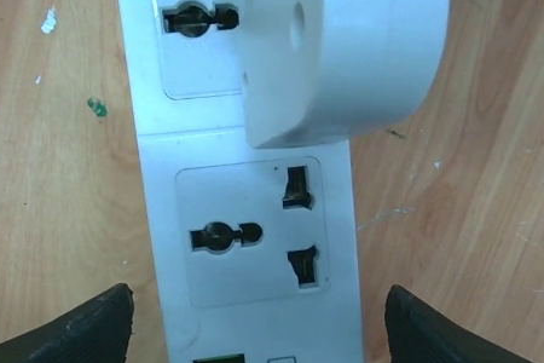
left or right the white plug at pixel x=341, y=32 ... right
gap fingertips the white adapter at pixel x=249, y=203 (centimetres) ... 4
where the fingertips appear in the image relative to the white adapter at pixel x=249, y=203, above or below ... below
